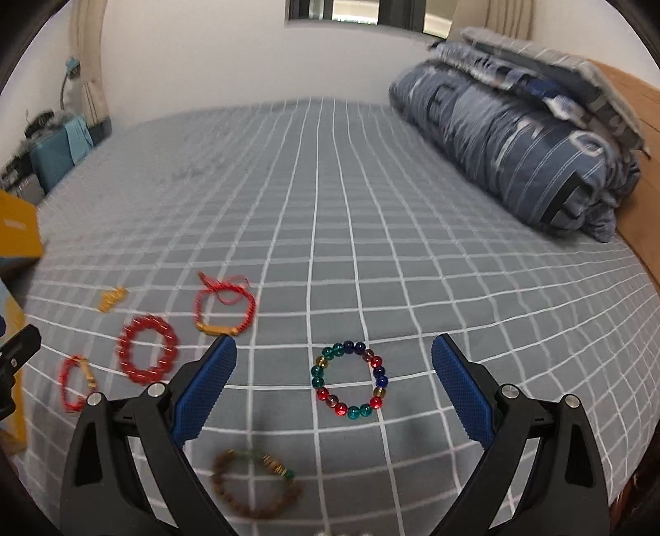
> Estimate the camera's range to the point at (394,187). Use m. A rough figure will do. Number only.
0.47
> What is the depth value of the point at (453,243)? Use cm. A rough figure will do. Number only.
33
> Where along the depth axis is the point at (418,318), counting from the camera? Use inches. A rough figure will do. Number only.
9
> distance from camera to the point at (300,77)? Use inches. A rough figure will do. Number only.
32
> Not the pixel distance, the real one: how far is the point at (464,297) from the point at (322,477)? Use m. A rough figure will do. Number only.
0.22
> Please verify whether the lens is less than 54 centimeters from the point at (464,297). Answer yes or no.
yes
